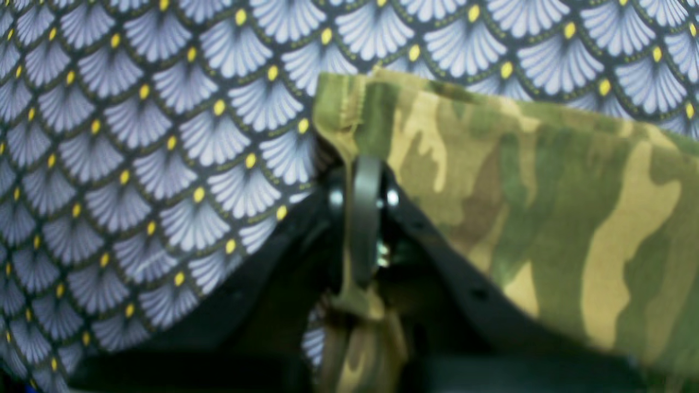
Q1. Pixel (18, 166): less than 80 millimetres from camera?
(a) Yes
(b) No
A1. b

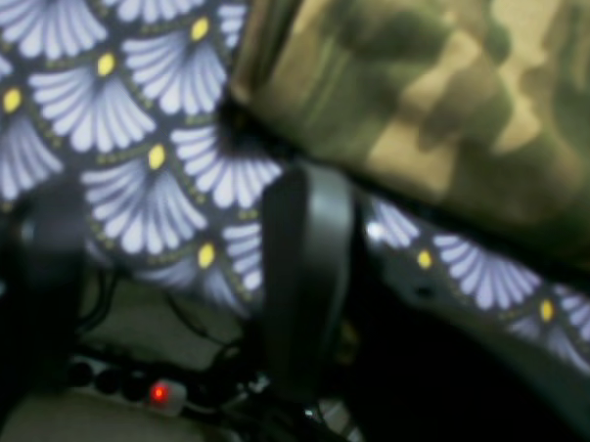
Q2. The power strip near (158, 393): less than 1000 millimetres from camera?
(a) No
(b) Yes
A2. b

